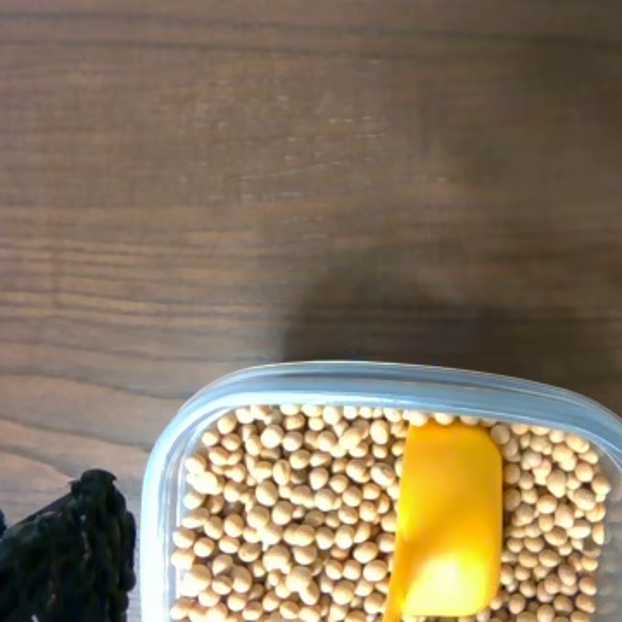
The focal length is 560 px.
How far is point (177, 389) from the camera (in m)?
0.245
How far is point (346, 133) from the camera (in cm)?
22.8
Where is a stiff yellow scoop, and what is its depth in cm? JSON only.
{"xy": [448, 520], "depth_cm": 16.4}
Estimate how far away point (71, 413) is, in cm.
25.2
